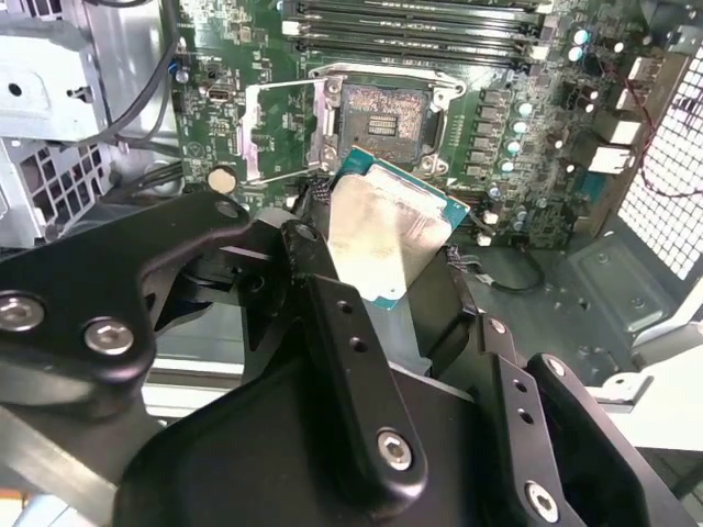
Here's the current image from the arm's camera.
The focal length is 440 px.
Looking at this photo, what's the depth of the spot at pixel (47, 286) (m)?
0.063 m
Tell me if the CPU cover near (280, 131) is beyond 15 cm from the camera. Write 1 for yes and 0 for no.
1
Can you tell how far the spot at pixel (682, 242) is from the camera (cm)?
23.6 cm
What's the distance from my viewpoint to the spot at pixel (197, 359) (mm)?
225 mm
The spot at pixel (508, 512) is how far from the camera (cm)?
6.3 cm
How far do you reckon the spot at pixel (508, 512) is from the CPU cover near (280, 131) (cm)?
28.1 cm
